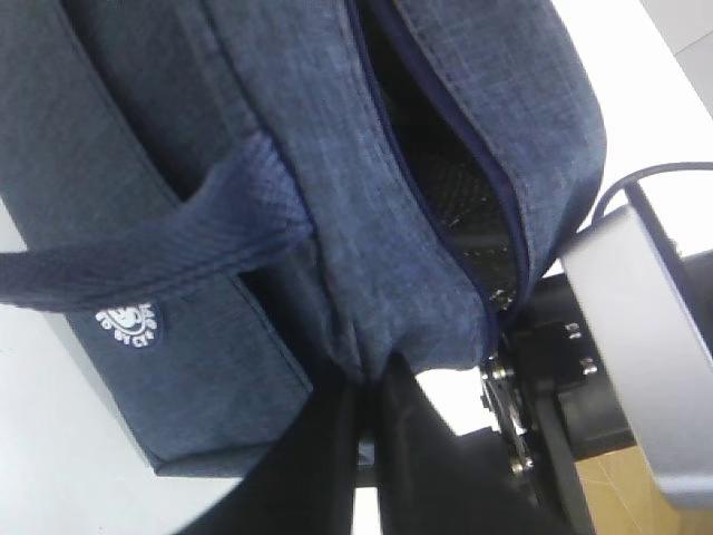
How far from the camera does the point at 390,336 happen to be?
106 millimetres

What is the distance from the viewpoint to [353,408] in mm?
97

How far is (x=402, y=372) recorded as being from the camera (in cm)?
10.5

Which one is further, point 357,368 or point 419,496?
point 357,368

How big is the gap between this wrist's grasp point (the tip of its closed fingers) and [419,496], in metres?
0.052

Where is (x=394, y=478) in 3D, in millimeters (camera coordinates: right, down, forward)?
(5, 32, 76)

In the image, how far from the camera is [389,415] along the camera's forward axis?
0.298 feet

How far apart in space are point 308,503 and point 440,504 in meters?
0.016

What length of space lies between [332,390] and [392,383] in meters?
0.011

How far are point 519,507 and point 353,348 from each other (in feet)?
0.147

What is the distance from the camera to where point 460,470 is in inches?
2.95

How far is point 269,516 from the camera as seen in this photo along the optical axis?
0.064m

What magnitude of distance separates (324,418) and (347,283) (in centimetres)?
2.4

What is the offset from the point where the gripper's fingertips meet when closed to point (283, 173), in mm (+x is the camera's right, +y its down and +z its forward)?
(-15, -48, -28)

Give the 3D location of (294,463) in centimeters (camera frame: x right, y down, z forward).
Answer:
(-0.9, 3.0, 7.7)

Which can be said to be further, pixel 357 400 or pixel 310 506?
pixel 357 400

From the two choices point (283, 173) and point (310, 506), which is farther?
point (283, 173)

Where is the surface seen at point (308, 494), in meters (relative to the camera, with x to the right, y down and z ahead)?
(-0.006, 0.031, 0.069)

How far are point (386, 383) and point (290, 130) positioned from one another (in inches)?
1.91

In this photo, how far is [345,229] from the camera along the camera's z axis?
0.097m

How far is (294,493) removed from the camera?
0.227 feet

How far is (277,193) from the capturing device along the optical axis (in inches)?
3.66
